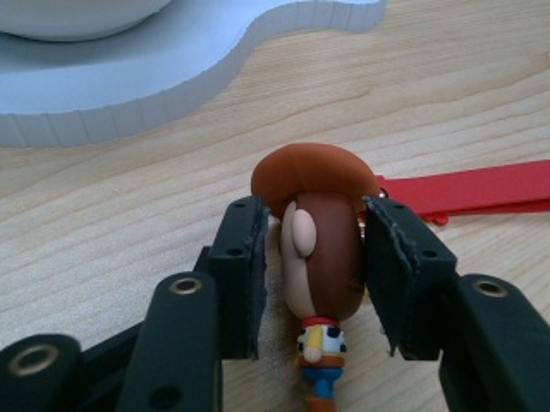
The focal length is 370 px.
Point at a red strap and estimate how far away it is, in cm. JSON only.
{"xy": [545, 184], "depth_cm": 14.2}
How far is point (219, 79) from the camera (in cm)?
16.1
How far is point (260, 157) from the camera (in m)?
0.146
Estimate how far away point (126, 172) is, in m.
0.133
